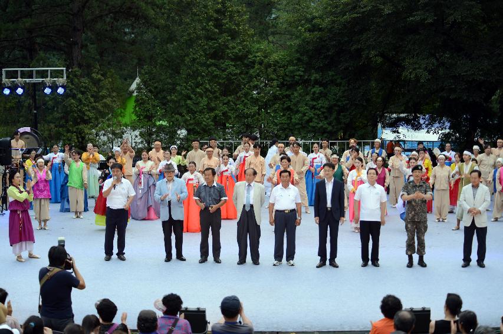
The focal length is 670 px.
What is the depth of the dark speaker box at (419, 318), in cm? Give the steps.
Edges: (419, 307), (419, 333)
True span ~ 27.5 cm
Apparent span = 333 - 307 = 26 px
Depth = focal length * true span / apparent span = 670 * 27.5 / 26 = 708.7 cm
